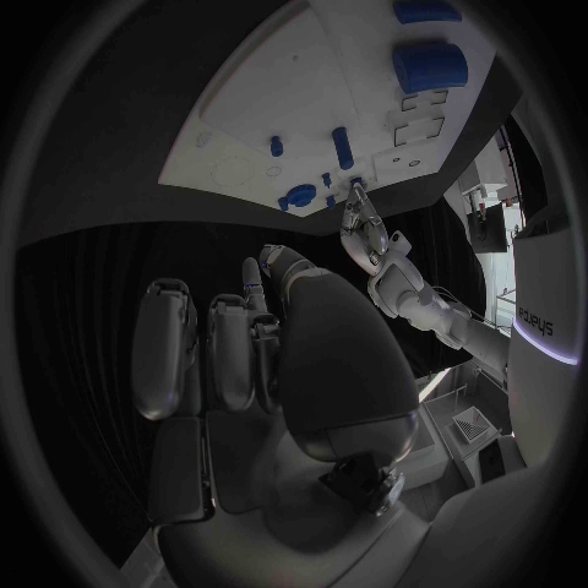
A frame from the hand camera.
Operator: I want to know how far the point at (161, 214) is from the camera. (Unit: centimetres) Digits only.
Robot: 22.6
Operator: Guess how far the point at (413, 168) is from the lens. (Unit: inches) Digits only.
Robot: 9.4
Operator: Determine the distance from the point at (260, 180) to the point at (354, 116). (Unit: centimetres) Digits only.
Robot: 16.1
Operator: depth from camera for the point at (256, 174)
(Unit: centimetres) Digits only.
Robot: 22.0
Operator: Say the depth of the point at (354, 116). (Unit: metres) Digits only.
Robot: 0.125
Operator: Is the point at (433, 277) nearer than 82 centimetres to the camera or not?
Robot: no
